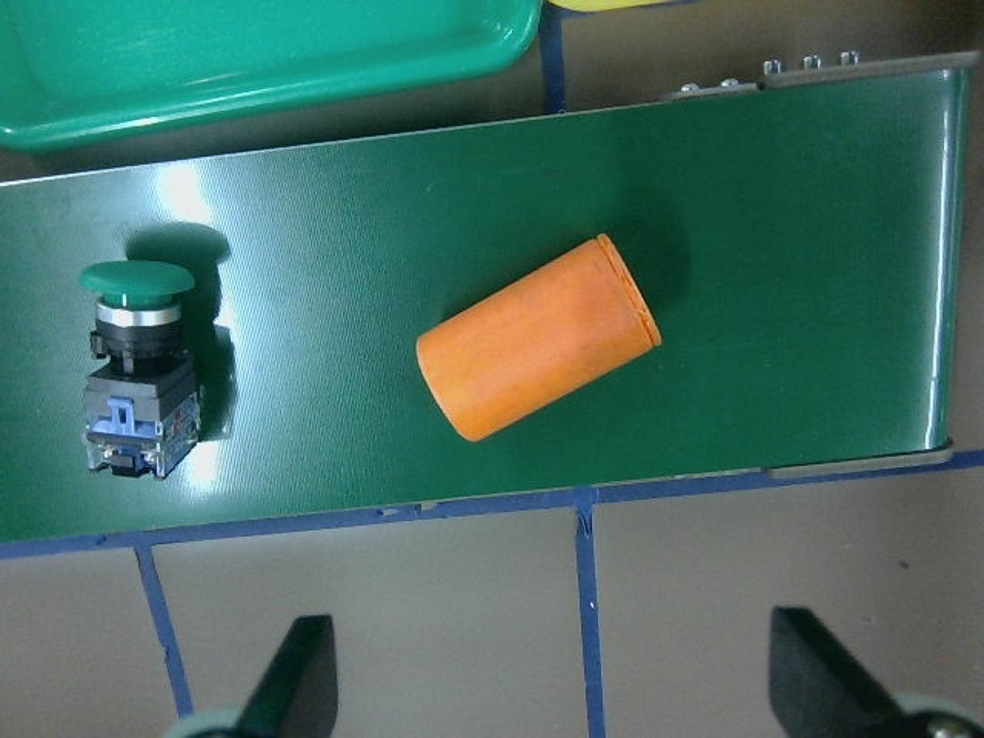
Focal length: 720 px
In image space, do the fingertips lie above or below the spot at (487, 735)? Above
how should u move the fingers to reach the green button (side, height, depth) Left by 139 millimetres; up by 77 millimetres; forward by 108 millimetres
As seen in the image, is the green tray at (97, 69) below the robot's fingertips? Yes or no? No
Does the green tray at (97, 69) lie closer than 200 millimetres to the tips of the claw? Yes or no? No
